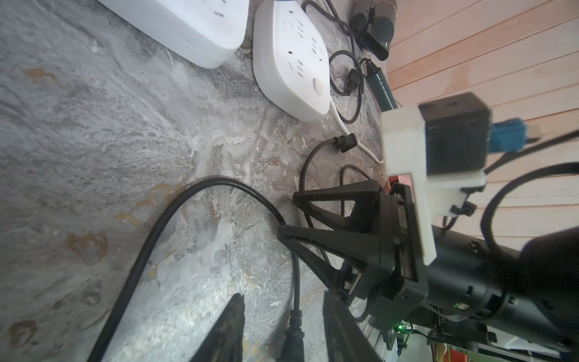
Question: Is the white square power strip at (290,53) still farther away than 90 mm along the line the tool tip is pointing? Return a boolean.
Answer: True

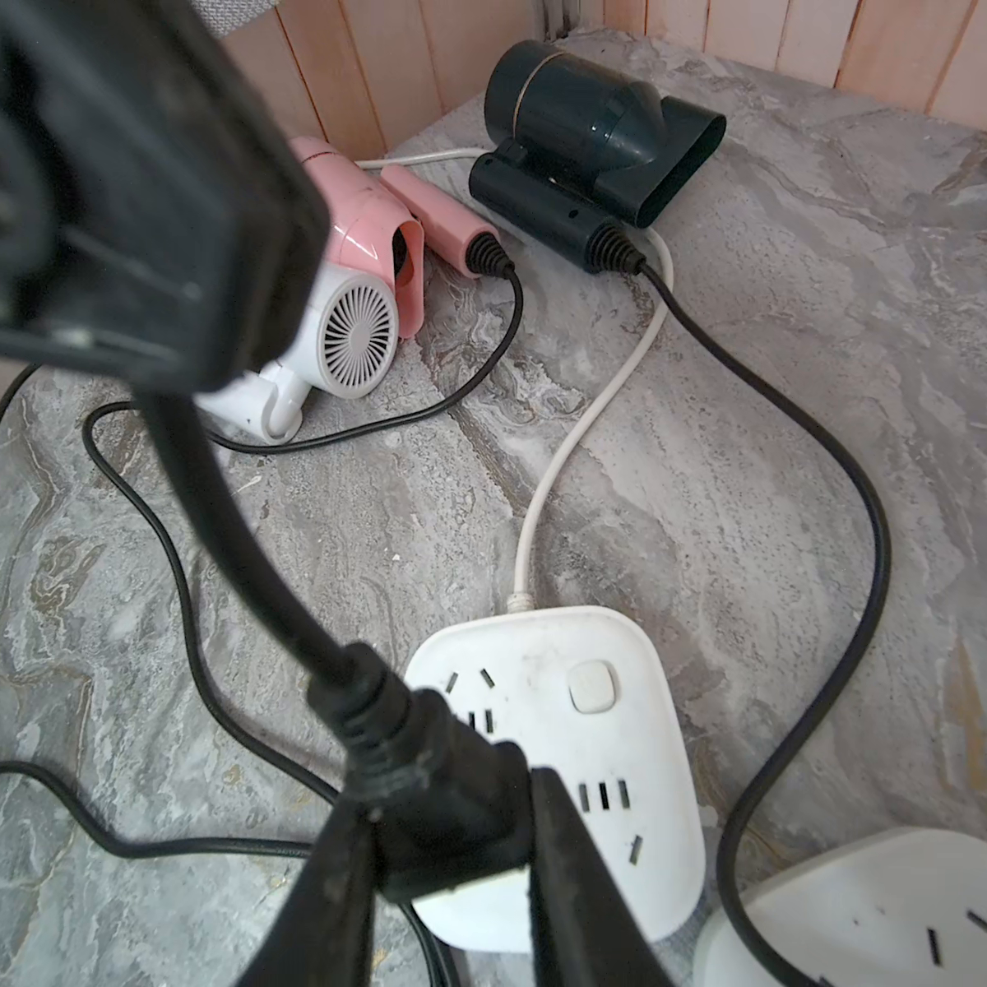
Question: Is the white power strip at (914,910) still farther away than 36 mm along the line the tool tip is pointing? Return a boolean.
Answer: False

